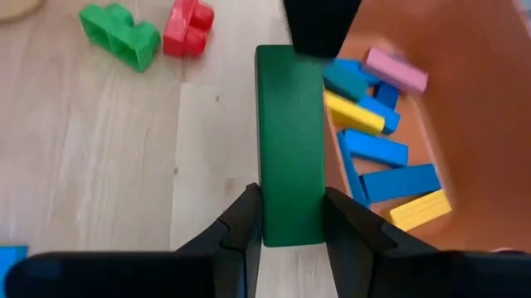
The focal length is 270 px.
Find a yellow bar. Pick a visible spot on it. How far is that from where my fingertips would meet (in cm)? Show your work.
Where the fingertips would meet: at (293, 195), depth: about 10.9 cm
Yellow bar: at (351, 116), depth: about 27.2 cm
Forward = object depth - fingertip depth = 27.2 - 10.9 = 16.3 cm
Right of the fingertips: about 7.4 cm
Down from the fingertips: about -5.3 cm
Total distance = sqrt(forward^2 + right^2 + down^2) = sqrt(16.3^2 + 7.4^2 + (-5.3)^2) = 18.7 cm
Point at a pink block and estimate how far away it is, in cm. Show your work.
Position in the image: (401, 74)
Edges: (364, 56), (425, 87)
Size in pixels = sqrt((425 - 364)^2 + (87 - 56)^2) = 68 px
Actual size: about 7.8 cm
Depth = focal length * actual size / size in pixels = 270 * 7.8 / 68 = 31.0 cm
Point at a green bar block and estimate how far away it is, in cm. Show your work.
Position in the image: (288, 74)
Edges: (287, 45), (295, 244)
Size in pixels = sqrt((295 - 287)^2 + (244 - 45)^2) = 199 px
Actual size: about 7.2 cm
Depth = focal length * actual size / size in pixels = 270 * 7.2 / 199 = 9.8 cm
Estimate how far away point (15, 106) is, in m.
0.232
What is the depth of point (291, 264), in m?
0.245
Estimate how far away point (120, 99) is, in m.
0.253
